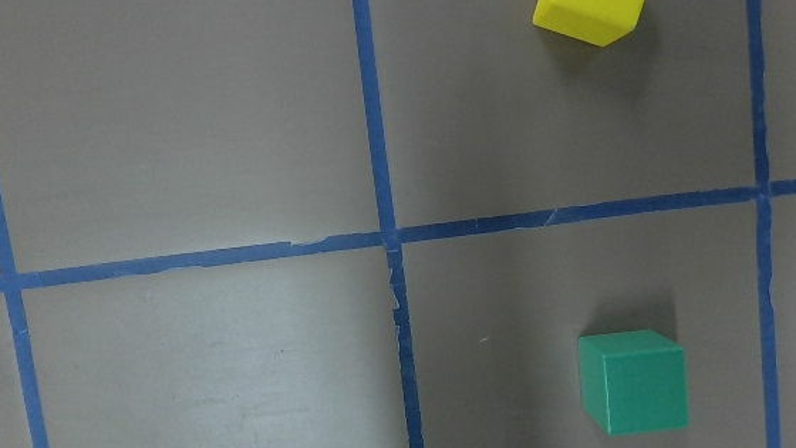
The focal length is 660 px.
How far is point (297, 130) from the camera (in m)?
0.414
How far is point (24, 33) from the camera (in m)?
0.402
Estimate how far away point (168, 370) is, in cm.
42.8
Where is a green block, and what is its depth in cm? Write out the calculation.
Pixel: (633, 371)
Endpoints: (582, 387), (685, 377)
Size in the image = sqrt((685 - 582)**2 + (387 - 377)**2) = 103 px
True size ~ 6.3 cm
Depth = focal length * true size / size in the image = 660 * 6.3 / 103 = 40.4 cm
